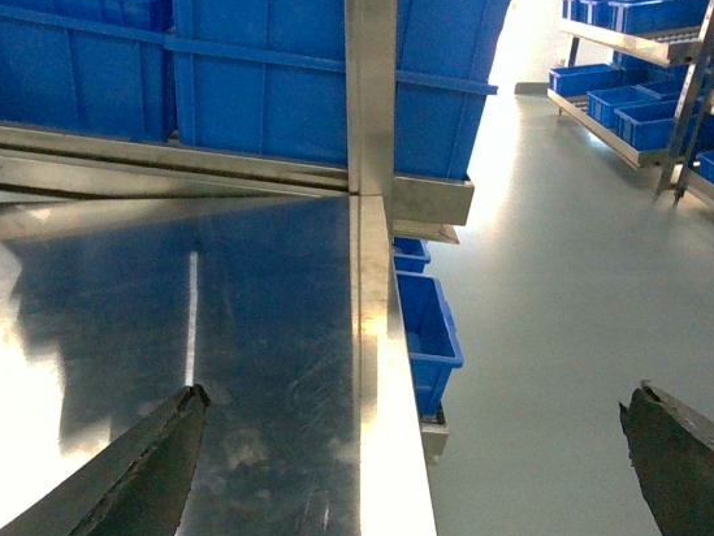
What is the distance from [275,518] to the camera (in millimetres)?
308

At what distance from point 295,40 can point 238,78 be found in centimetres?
9.9

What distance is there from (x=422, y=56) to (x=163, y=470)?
75.5 centimetres

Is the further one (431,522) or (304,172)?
(304,172)

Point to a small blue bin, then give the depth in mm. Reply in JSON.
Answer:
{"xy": [428, 331], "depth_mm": 1290}

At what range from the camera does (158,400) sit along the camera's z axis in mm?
399

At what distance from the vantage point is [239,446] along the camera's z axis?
1.169 ft

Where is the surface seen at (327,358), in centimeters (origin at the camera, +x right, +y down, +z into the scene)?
(-2.5, 7.7, 44.1)

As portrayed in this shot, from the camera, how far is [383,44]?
657 millimetres

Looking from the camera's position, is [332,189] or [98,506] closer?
[98,506]

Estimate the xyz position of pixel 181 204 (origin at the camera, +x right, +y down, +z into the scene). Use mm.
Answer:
(-248, -89, 742)

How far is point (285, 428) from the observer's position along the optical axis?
1.217 ft

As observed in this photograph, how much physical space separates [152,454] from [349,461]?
28.3 centimetres

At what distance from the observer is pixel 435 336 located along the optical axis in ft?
4.04

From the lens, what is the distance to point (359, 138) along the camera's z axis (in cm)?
72.0

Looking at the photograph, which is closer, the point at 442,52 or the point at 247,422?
the point at 247,422

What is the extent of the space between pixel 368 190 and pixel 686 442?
2.280 feet

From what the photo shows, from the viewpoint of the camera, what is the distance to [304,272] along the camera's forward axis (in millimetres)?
579
